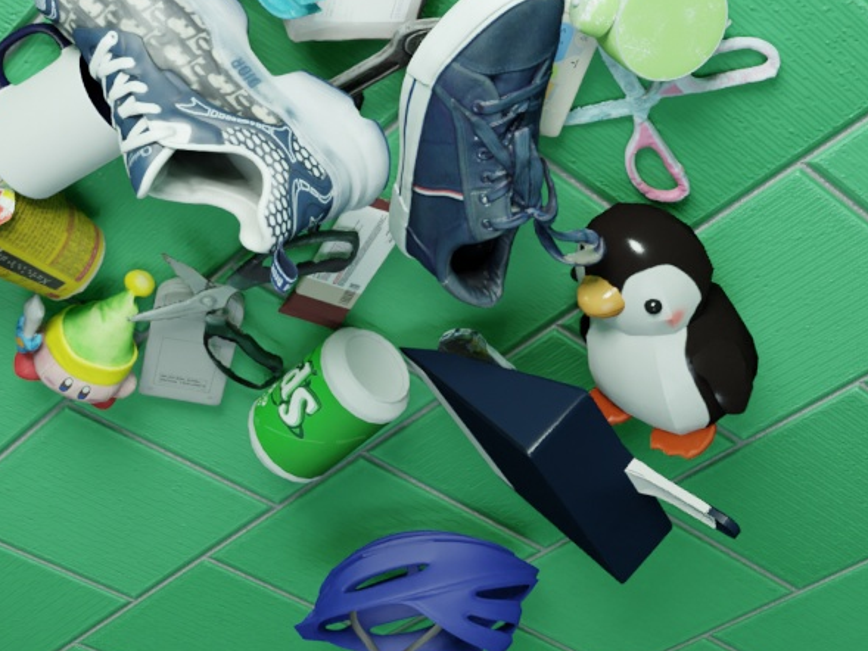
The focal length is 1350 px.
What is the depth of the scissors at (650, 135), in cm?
96.9
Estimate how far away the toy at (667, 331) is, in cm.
104.1
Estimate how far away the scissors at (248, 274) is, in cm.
110.4
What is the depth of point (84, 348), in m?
1.077
